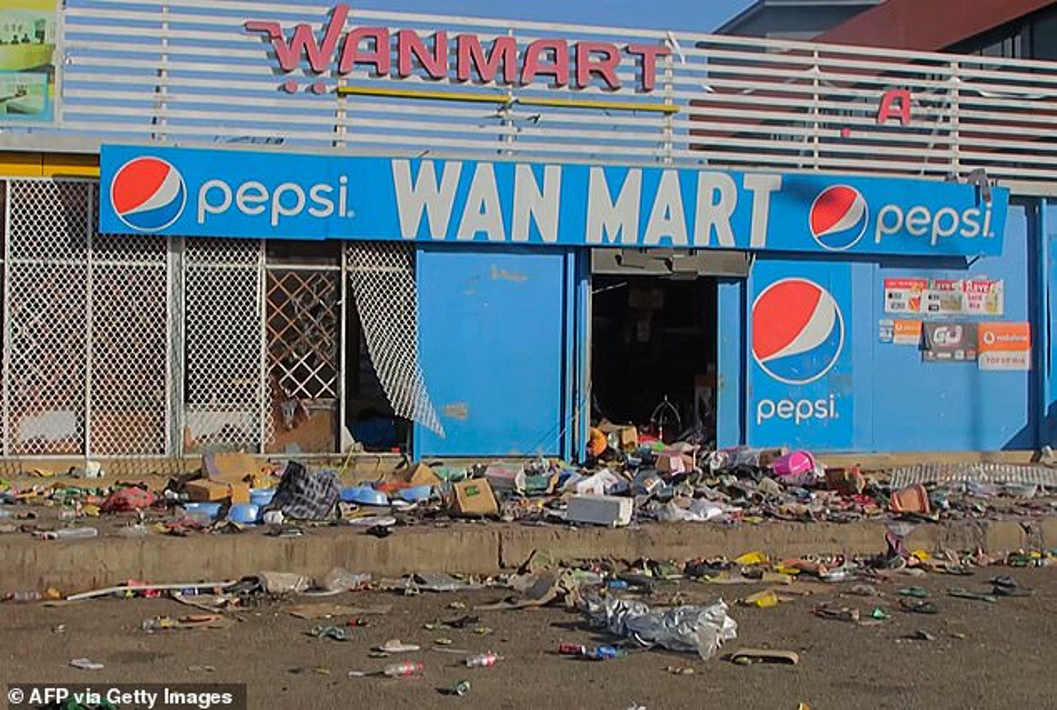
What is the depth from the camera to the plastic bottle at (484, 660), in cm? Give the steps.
Edges: (465, 661), (499, 658)
Physical span parallel to the image plane ≈ 18.8 cm
Span in the image = √((499 − 465)² + (661 − 658)²) = 34 px
Focal length ≈ 1250 px
Distance = focal length × physical span ÷ span in the image = 1250 × 18.8 ÷ 34 = 691.2 cm
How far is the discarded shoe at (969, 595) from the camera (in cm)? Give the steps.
Edges: (947, 592), (996, 599)
Physical span parallel to the image plane ≈ 34.7 cm
Span in the image = √((996 − 947)² + (599 − 592)²) = 49 px
Distance = focal length × physical span ÷ span in the image = 1250 × 34.7 ÷ 49 = 885.2 cm
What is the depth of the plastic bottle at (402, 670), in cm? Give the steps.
Edges: (381, 672), (423, 666)
Physical span parallel to the image plane ≈ 22.1 cm
Span in the image = √((423 − 381)² + (672 − 666)²) = 42 px
Distance = focal length × physical span ÷ span in the image = 1250 × 22.1 ÷ 42 = 657.7 cm
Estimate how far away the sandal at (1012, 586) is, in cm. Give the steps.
Edges: (992, 588), (1031, 589)
Physical span parallel to the image plane ≈ 28.4 cm
Span in the image = √((1031 − 992)² + (589 − 588)²) = 39 px
Distance = focal length × physical span ÷ span in the image = 1250 × 28.4 ÷ 39 = 910.3 cm
